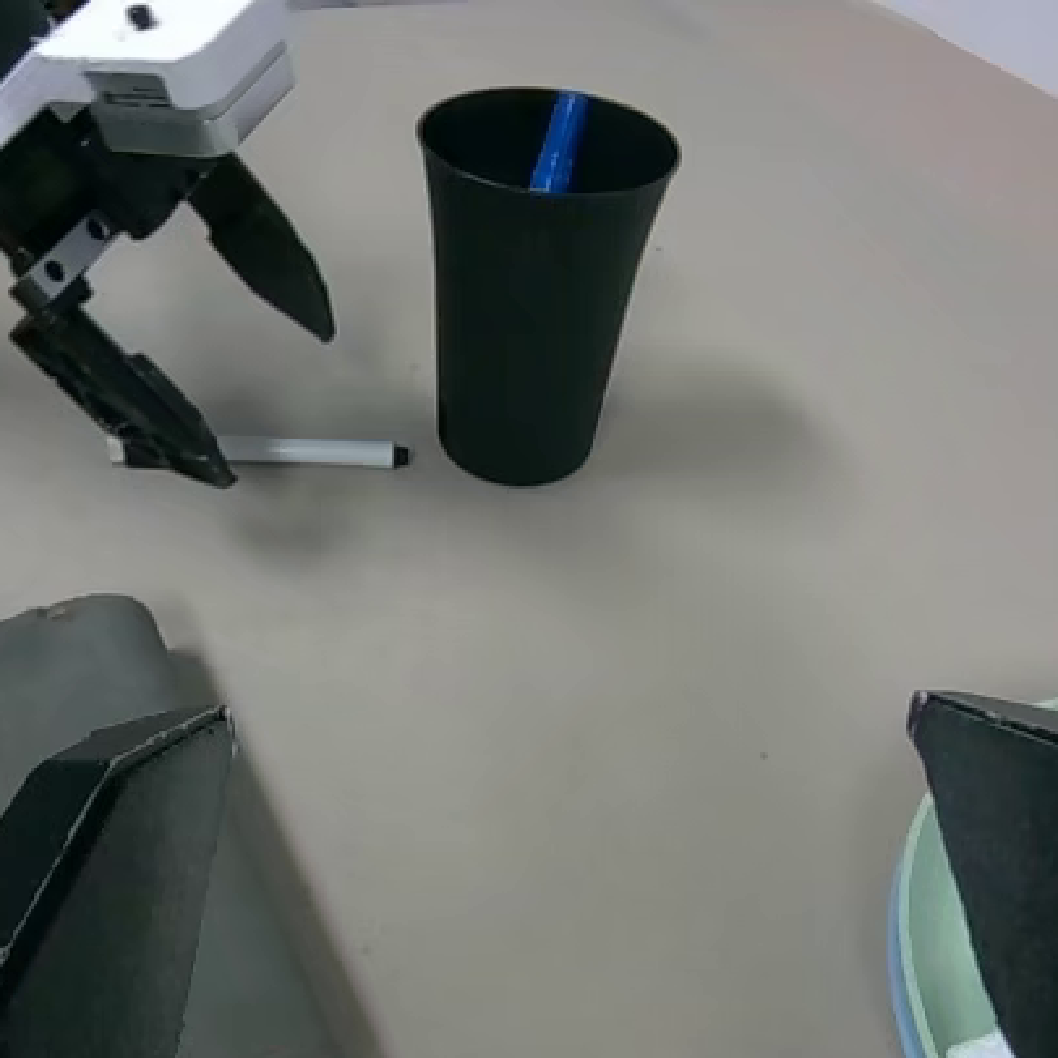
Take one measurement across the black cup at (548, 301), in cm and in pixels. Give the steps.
Real size ≈ 12.5 cm
Endpoints: (548, 90), (548, 481)
Apparent size = 481 − 90 = 391 px
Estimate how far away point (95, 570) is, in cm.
31.6
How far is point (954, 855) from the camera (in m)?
0.10
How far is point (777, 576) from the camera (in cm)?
33.4
